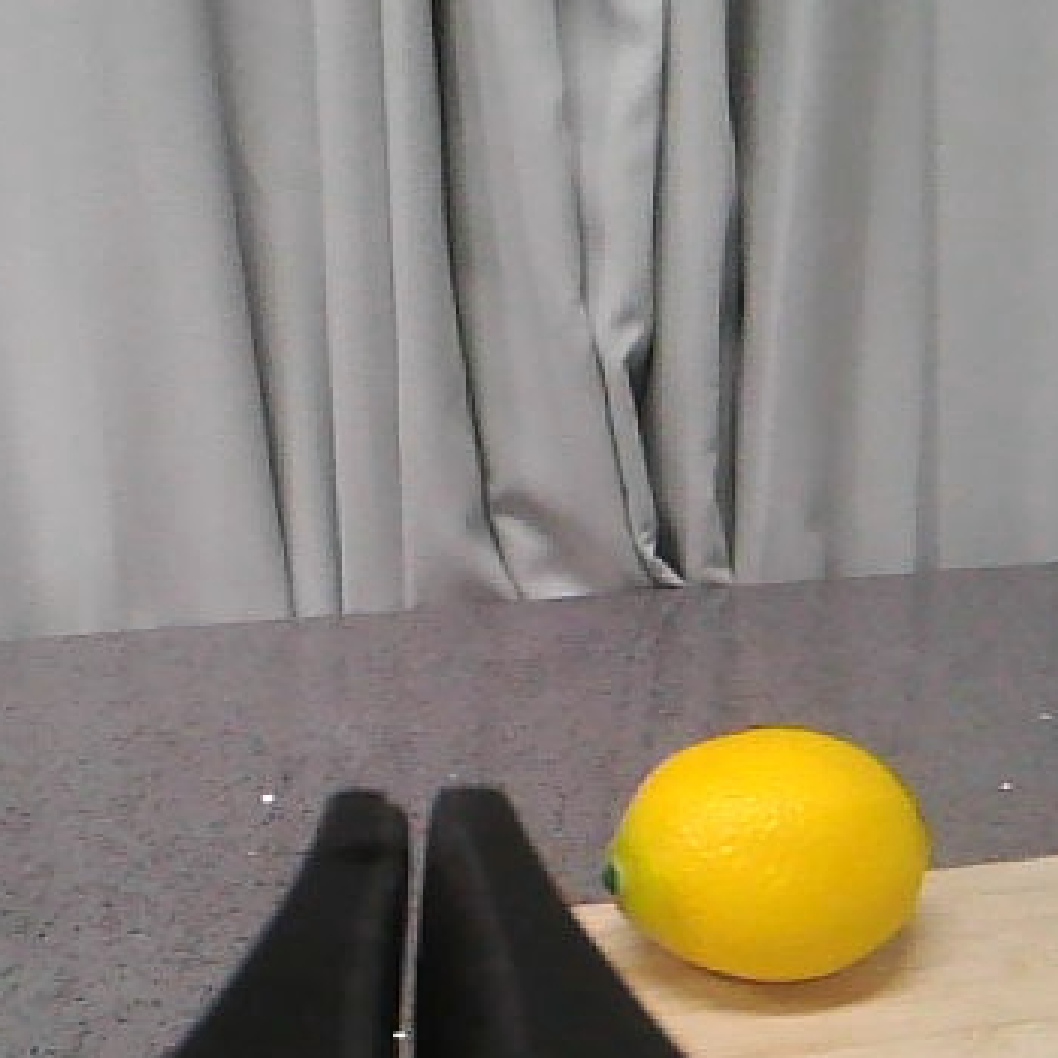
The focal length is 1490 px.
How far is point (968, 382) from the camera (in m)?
0.821
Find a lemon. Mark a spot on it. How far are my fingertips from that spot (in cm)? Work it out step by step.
Where the fingertips would meet: pixel (413, 894), depth ≈ 11.6 cm
Lemon: pixel (769, 850), depth ≈ 38.1 cm
Forward = object depth - fingertip depth = 38.1 - 11.6 = 26.5 cm
Right of the fingertips ≈ 9.0 cm
Down from the fingertips ≈ 6.4 cm
Straight-line distance = sqrt(forward^2 + right^2 + down^2) = sqrt(26.5^2 + 9.0^2 + 6.4^2) = 28.7 cm
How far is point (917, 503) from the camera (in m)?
0.822
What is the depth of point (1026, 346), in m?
0.813
